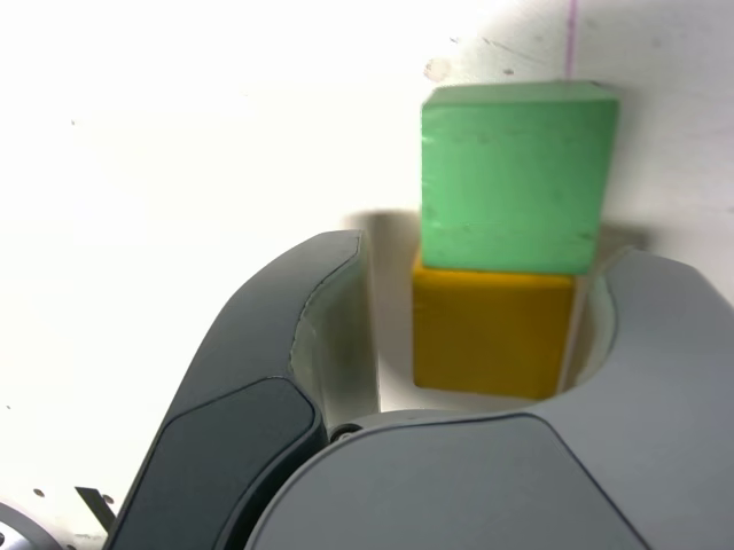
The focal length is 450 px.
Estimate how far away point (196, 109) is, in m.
0.153
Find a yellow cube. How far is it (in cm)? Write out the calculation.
Location: (491, 334)
Edge pixels: (413, 323), (567, 339)
Span in the image = sqrt((567 - 413)^2 + (339 - 323)^2) = 155 px
Real span: about 3.9 cm
Depth = focal length * real span / span in the image = 450 * 3.9 / 155 = 11.3 cm
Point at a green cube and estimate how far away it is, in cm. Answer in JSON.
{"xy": [509, 183], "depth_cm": 10.4}
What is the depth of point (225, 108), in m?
0.150
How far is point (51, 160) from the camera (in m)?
0.178
